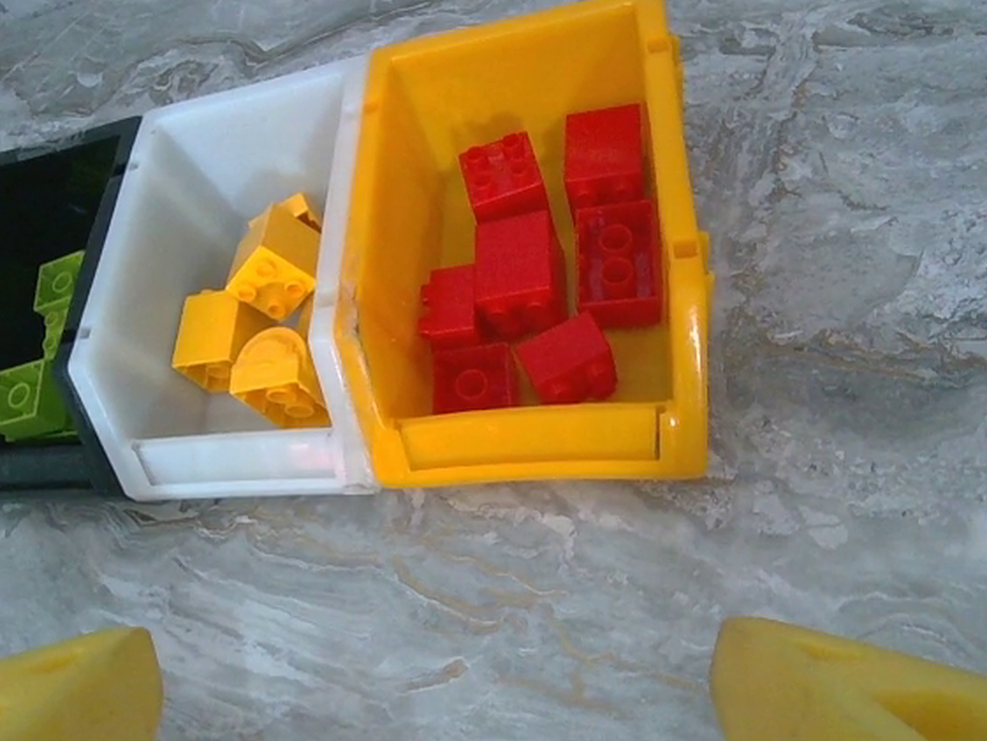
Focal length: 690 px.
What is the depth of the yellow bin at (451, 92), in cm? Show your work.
Physical size ≈ 18.0 cm
Edges: (515, 20), (529, 478)
Size in the image = √((529 − 515)² + (478 − 20)²) = 458 px
Distance = focal length × physical size / size in the image = 690 × 18.0 / 458 = 27.1 cm
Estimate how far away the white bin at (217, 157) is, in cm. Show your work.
Physical size ≈ 18.4 cm
Edges: (214, 95), (224, 495)
Size in the image = √((224 − 214)² + (495 − 95)²) = 400 px
Distance = focal length × physical size / size in the image = 690 × 18.4 / 400 = 31.7 cm
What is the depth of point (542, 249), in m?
0.28
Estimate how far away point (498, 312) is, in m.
0.28
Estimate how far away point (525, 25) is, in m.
0.27
